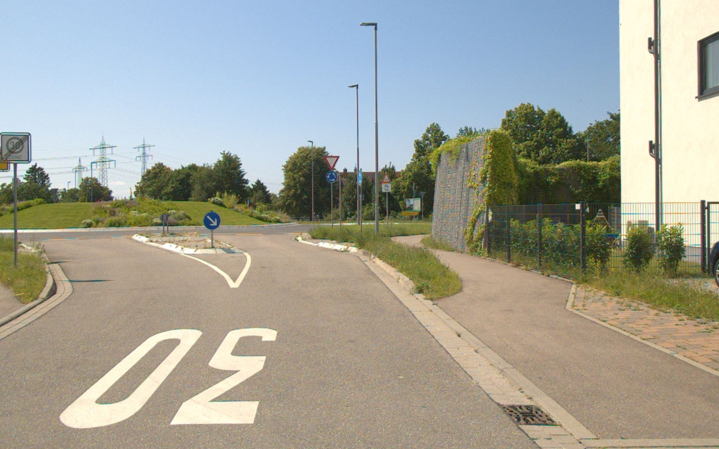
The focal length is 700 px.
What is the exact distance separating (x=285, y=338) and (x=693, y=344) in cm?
464

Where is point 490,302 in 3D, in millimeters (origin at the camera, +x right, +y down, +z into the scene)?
(2104, 1197, 11327)

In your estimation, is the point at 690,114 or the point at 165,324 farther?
the point at 690,114

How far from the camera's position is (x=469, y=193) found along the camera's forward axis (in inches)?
954

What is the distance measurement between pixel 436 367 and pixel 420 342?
1343 millimetres

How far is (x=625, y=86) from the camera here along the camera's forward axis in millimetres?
21694

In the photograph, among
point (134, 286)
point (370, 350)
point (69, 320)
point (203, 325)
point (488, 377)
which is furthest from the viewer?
point (134, 286)

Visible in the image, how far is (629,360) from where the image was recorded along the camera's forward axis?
23.9 feet

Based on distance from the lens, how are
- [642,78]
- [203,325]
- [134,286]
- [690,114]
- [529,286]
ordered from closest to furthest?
1. [203,325]
2. [529,286]
3. [134,286]
4. [690,114]
5. [642,78]

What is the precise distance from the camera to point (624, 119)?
2178cm

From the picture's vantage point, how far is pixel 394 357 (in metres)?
7.44

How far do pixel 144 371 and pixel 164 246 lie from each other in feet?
69.2

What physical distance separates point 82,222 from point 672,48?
1439 inches

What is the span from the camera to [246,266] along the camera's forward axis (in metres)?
17.9

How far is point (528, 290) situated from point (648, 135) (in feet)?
32.2

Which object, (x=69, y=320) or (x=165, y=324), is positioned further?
(x=69, y=320)

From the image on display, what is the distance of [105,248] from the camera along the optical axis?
27.9 meters

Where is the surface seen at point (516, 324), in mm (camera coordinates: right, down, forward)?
(2063, 1261, 9275)

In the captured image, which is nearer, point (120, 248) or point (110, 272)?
point (110, 272)

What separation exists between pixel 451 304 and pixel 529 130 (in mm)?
66280

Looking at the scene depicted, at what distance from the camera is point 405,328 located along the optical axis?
9.21 m

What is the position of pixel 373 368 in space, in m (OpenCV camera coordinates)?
(0.14, 1.35, 6.92)

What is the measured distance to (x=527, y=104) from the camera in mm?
76009
